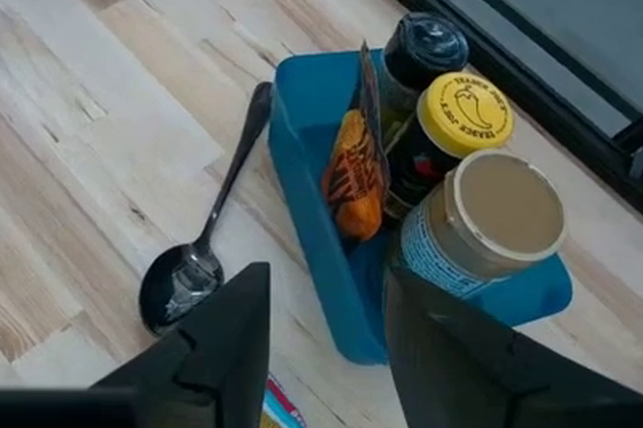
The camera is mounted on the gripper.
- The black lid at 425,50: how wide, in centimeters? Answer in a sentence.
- The black lid at 425,50 is approximately 4.3 cm in width.
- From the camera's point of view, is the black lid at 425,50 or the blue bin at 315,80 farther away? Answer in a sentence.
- Between the black lid at 425,50 and the blue bin at 315,80, the one that lies farther from the camera is the blue bin.
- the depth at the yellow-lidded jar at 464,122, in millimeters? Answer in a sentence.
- The range from the camera to the yellow-lidded jar at 464,122 is 263 mm.
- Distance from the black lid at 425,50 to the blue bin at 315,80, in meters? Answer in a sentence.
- The straight-line distance between the blue bin at 315,80 and the black lid at 425,50 is 0.075 m.
